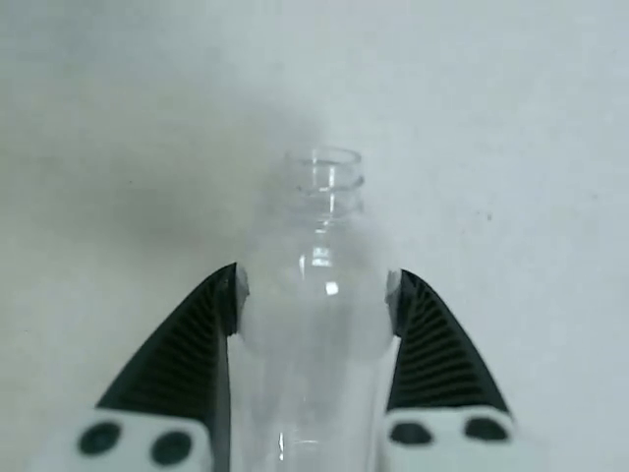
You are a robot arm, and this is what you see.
Q: Is the surface at 452,436 nearer than 5 cm to the camera or not? Return JSON.
A: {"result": false}
Q: Is the surface at 73,205 nearer than 20 cm to the camera or not? Return JSON.
A: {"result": true}
Q: Is the surface at 228,252 nearer than 6 cm to the camera or not? Return JSON.
A: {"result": false}
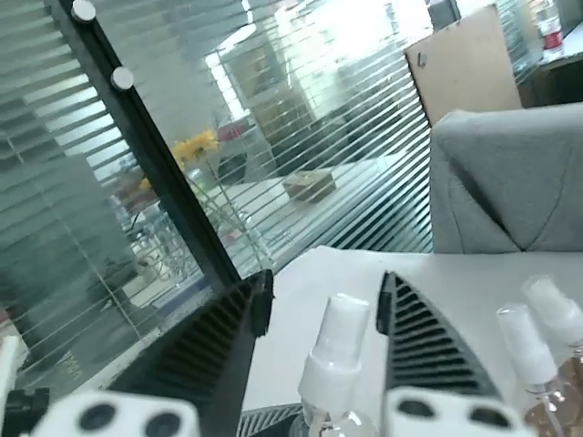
Q: Is the surface at 292,70 nearer than 200 cm to the camera or not? Return JSON.
A: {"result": true}
Q: Is the surface at 496,295 nearer than 30 cm to the camera or not? Return JSON.
A: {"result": false}
Q: Is the surface at 548,96 nearer than 200 cm to the camera or not? Return JSON.
A: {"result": true}
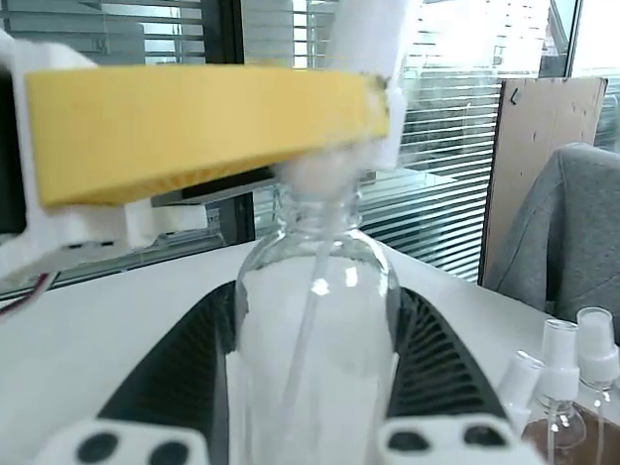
Q: Is the surface at 487,342 nearer than 100 cm to the camera or not? Return JSON.
A: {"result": true}
Q: Is the surface at 505,432 nearer than 10 cm to the camera or not? Return JSON.
A: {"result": true}
Q: Is the surface at 309,235 nearer than 4.7 cm to the camera or not? Return JSON.
A: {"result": false}
